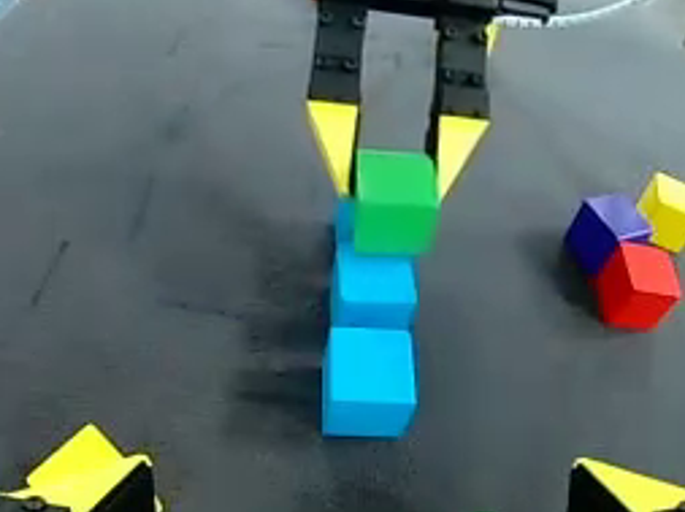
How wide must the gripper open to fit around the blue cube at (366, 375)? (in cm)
Approx. 3.1 centimetres.

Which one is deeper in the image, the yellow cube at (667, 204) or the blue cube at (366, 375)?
The yellow cube.

